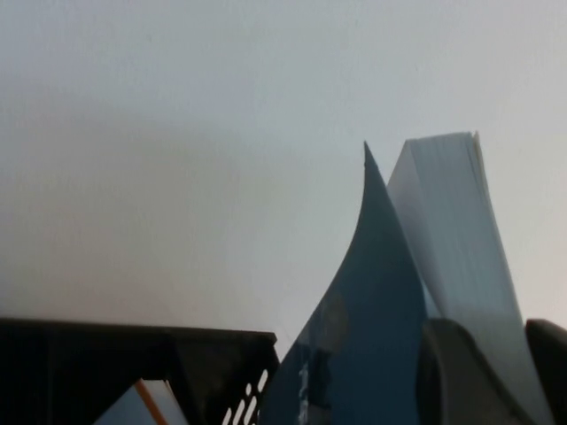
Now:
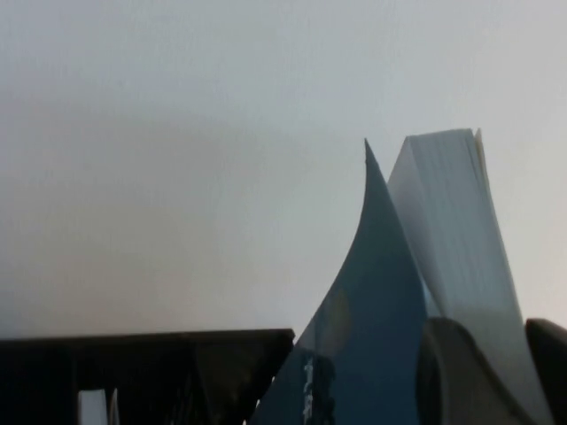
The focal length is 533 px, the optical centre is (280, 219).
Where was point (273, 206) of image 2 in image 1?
[255, 194]
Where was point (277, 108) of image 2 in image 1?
[270, 90]
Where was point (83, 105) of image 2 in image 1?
[70, 64]
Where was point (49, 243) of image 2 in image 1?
[16, 212]
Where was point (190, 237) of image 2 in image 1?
[166, 220]
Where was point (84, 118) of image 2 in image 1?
[69, 78]
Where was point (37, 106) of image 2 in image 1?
[21, 60]
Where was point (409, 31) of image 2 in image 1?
[408, 23]
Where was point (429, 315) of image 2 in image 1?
on the gripper
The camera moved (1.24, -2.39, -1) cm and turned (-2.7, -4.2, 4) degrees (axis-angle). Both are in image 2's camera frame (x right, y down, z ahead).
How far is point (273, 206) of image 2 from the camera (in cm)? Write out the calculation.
Same point in image 1: (255, 194)
Lens distortion: small
Without the rotation = (255, 194) rotated by (2.7, 4.2, -4) degrees = (291, 169)
Shift in y = 169 - 206 = -37 px
Pixels from centre = 169 - 219 = -50 px
Depth = (focal length × move down - pixels from centre × move ahead) / shift = (533 × (-2.39) - (-50) × (-1)) / (-37) = (-1273.87 - 50) / (-37) = -1323.87 / (-37) = 35.8 cm
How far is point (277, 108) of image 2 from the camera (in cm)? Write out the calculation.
Same point in image 1: (270, 90)
Lens distortion: small
Without the rotation = (270, 90) rotated by (2.7, 4.2, -4) degrees = (299, 63)
Shift in y = 63 - 108 = -45 px
Pixels from centre = 63 - 219 = -156 px
Depth = (focal length × move down - pixels from centre × move ahead) / shift = (533 × (-2.39) - (-156) × (-1)) / (-45) = (-1273.87 - 156) / (-45) = -1429.87 / (-45) = 31.8 cm
